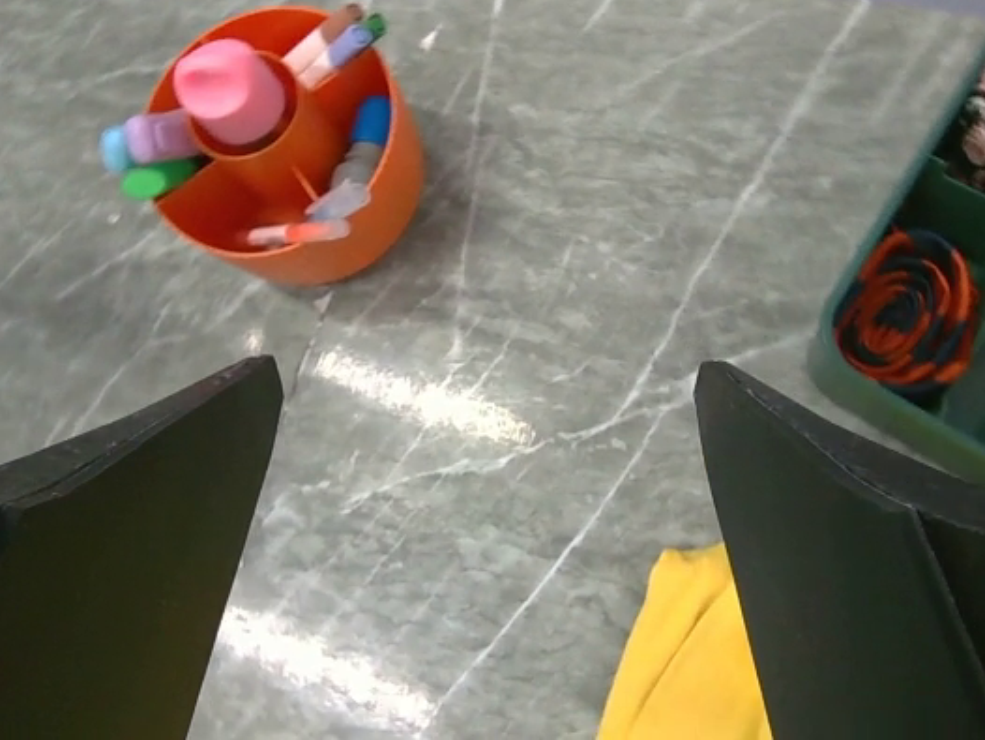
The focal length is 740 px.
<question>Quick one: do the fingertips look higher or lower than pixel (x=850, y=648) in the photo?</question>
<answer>Higher</answer>
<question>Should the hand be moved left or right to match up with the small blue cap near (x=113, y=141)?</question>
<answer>Left</answer>
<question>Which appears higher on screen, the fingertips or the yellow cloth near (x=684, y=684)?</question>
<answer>The fingertips</answer>
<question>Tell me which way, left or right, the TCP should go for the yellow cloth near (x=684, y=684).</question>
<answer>Right</answer>
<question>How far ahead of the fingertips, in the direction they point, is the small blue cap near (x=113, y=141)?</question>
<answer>212 millimeters</answer>
